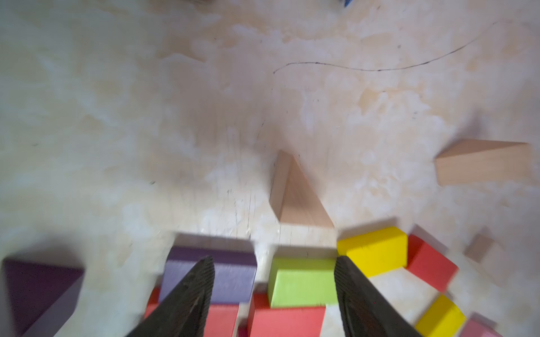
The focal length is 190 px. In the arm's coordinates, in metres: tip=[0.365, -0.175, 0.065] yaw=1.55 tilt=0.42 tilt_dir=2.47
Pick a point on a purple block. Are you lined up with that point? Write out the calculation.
Purple block: pixel (235, 264)
Where the gripper would land: (253, 222)
Offset right in the picture: about -0.016 m
Offset up in the picture: about -0.020 m
Picture right, in the arm's axes = (cos(yaw), sin(yaw)) = (cos(1.55), sin(1.55)) = (0.021, 1.000)
Picture up, in the arm's axes = (-sin(yaw), cos(yaw)) = (-1.000, 0.021)
Move = offset right * picture right + offset up * picture up = -0.016 * (0.021, 1.000) + (-0.020) * (-1.000, 0.021) = (0.020, -0.016) m
Goal = tip + move = (0.365, -0.175) + (0.020, -0.016) = (0.385, -0.191) m
Distance to move = sqrt(0.020^2 + (-0.016)^2) = 0.026 m
Lined up (within 0.02 m)? 0.026 >= 0.02, so no
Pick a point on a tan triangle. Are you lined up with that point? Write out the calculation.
Tan triangle: pixel (295, 202)
Where the gripper would land: (253, 222)
Offset right in the picture: about 0.022 m
Offset up in the picture: about 0.023 m
Picture right, in the arm's axes = (cos(yaw), sin(yaw)) = (cos(1.55), sin(1.55)) = (0.021, 1.000)
Picture up, in the arm's axes = (-sin(yaw), cos(yaw)) = (-1.000, 0.021)
Move = offset right * picture right + offset up * picture up = 0.022 * (0.021, 1.000) + 0.023 * (-1.000, 0.021) = (-0.023, 0.022) m
Goal = tip + move = (0.365, -0.175) + (-0.023, 0.022) = (0.342, -0.153) m
Distance to move = sqrt((-0.023)^2 + 0.022^2) = 0.032 m
Lined up (within 0.02 m)? 0.032 >= 0.02, so no
